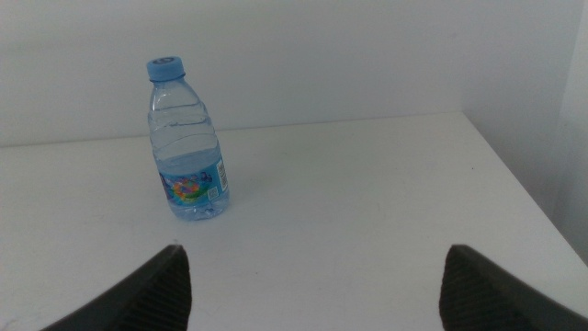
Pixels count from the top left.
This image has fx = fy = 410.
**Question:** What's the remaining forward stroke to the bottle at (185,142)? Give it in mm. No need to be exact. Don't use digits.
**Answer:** Two hundred ninety millimetres.

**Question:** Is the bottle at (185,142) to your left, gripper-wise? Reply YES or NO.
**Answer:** YES.

